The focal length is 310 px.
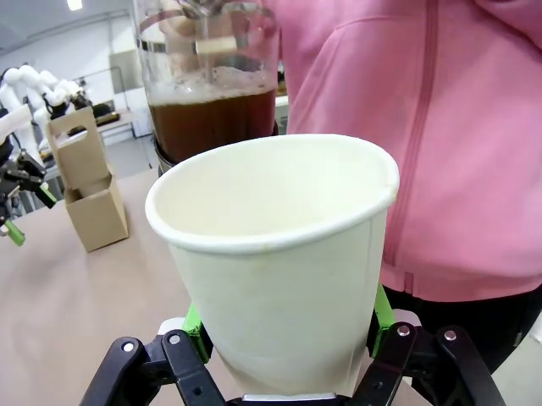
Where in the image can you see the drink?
[212, 127]

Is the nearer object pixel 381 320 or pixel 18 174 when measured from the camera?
pixel 381 320

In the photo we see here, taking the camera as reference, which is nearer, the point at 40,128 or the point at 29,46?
the point at 40,128

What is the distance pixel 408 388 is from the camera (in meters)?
0.209

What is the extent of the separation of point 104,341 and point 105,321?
0.106ft

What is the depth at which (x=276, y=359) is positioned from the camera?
90 millimetres

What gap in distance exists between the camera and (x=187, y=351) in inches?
3.52

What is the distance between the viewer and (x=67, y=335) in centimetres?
29.6

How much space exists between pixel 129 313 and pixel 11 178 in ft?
0.879

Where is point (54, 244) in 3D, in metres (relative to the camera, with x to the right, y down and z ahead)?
(-0.419, 0.068, 0.495)

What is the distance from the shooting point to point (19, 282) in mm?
392

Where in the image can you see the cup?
[279,246]

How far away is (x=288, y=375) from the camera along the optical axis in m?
0.095

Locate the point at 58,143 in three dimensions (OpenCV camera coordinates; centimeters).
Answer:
(-37.3, -11.6, 44.7)

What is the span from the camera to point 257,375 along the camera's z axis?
9.9 centimetres

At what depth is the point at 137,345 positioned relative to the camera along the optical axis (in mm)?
90

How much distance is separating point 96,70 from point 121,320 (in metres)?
6.274

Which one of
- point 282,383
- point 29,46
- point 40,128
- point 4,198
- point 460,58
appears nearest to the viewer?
point 282,383

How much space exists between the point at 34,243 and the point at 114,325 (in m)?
0.374
